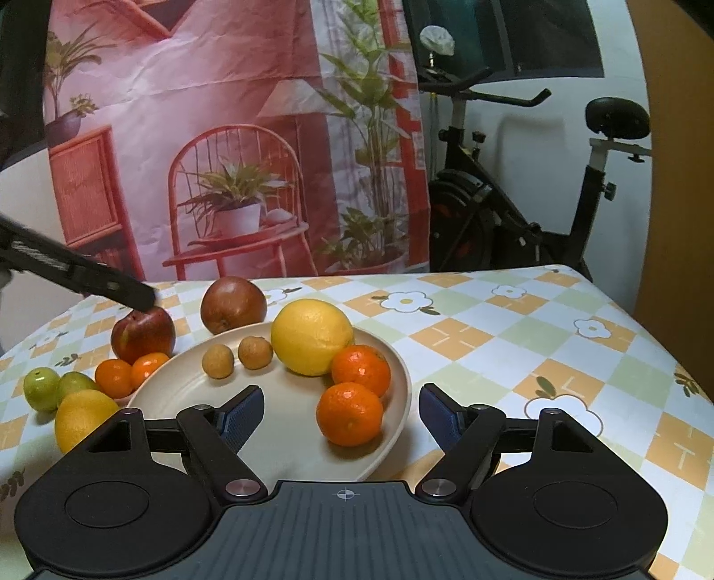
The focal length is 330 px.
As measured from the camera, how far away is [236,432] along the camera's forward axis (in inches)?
3.68

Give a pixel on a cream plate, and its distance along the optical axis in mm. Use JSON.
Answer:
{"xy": [401, 402], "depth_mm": 181}

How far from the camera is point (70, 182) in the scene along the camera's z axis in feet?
2.031

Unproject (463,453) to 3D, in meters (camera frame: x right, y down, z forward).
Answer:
(0.029, 0.033, 0.070)

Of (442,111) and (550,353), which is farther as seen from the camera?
(442,111)

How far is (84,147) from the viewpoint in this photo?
1.984 ft

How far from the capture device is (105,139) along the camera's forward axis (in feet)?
2.069

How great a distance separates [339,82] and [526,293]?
929 millimetres

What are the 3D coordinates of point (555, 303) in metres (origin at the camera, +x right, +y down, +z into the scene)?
(0.231, -0.010, 0.309)

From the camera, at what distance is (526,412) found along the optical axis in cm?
18.3

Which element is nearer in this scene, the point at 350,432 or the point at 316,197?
the point at 350,432

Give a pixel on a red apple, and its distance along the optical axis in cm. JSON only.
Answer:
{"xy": [143, 333], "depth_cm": 25.9}

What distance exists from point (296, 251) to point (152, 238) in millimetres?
446

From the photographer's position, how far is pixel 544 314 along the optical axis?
0.949 feet

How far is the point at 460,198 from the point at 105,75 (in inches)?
49.65

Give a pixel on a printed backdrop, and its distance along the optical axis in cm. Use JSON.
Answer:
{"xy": [223, 134], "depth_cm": 79.8}

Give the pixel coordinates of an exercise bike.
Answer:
[512,214]

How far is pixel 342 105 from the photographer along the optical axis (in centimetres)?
92.6

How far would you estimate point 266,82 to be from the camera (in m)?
0.790

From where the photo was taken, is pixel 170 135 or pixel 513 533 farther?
pixel 170 135

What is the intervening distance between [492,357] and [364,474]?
0.518ft

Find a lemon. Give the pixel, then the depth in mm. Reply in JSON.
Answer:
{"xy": [313, 337], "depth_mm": 222}
